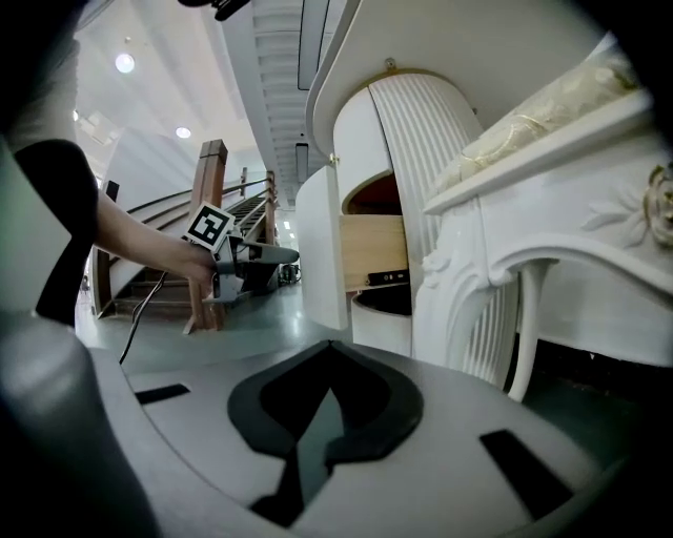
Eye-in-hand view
Q1. Which one is more in the foreground, the open drawer at (323, 252) or point (367, 319)?
(a) the open drawer at (323, 252)
(b) point (367, 319)
A1. (a)

Q2. What is the distance between the camera and point (483, 267)?
(a) 135 mm
(b) 85 mm
(c) 215 mm
(d) 342 mm
A2. (b)

Q3. the depth at point (339, 157)?
(a) 207 mm
(b) 324 mm
(c) 507 mm
A3. (b)

Q4. Which has the lower depth value, point (389, 123) or point (261, 199)?
(a) point (389, 123)
(b) point (261, 199)
A4. (a)

Q5. Depth ordering question: point (312, 306) in front of point (433, 252) relative to the camera?
(a) No
(b) Yes
A5. (a)

